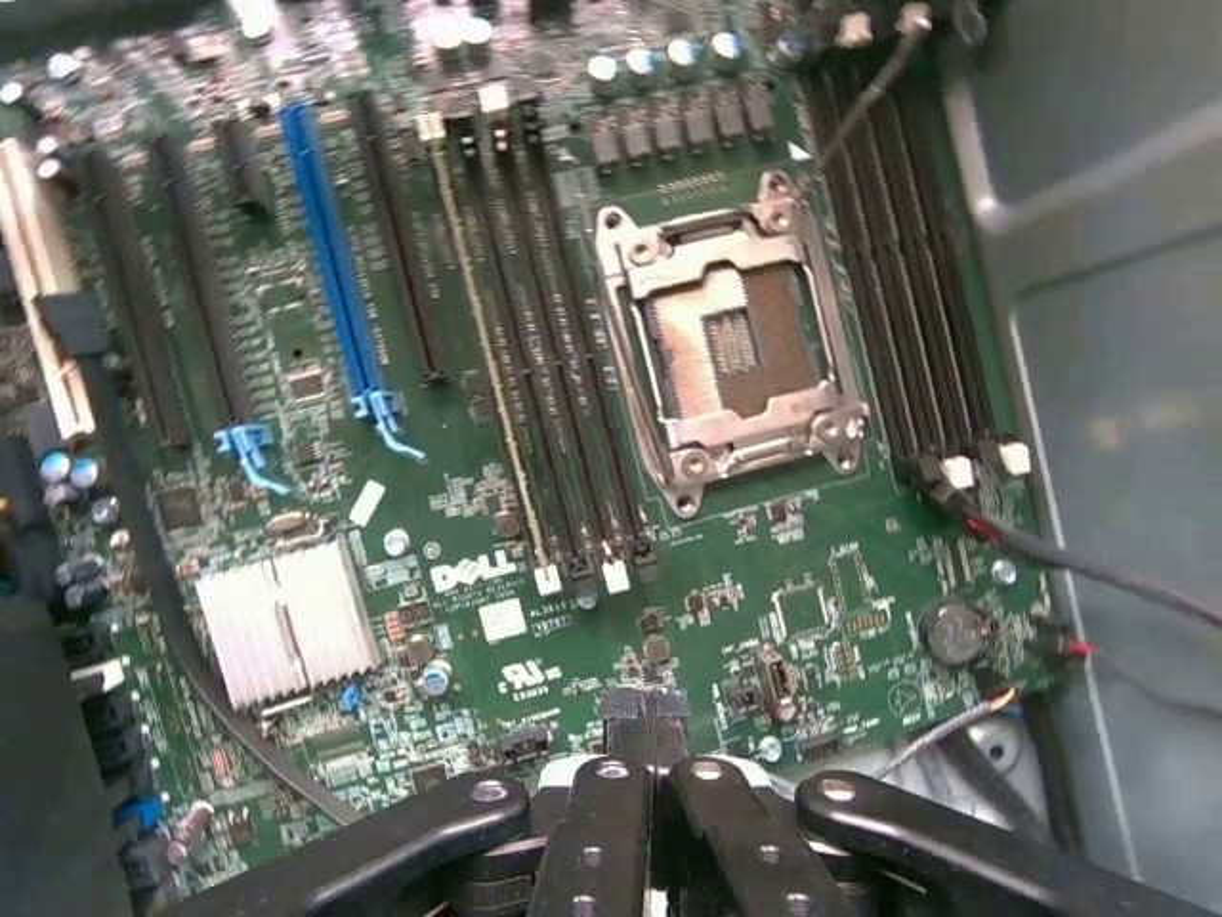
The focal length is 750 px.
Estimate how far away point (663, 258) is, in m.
0.242
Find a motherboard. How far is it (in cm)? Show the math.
Position in the image: (545, 390)
Opposite edges: (39, 480), (985, 295)
Apparent span = √((985 - 39)² + (480 - 295)²) = 964 px
Actual span ≈ 30.9 cm
Distance = focal length · actual span / apparent span = 750 · 30.9 / 964 = 24.0 cm
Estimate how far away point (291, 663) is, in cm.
22.7
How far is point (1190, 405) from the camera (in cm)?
19.5
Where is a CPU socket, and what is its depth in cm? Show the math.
Position in the image: (722, 314)
Opposite edges: (696, 215), (763, 466)
Apparent span = √((763 - 696)² + (466 - 215)²) = 260 px
Actual span ≈ 8.4 cm
Distance = focal length · actual span / apparent span = 750 · 8.4 / 260 = 24.2 cm
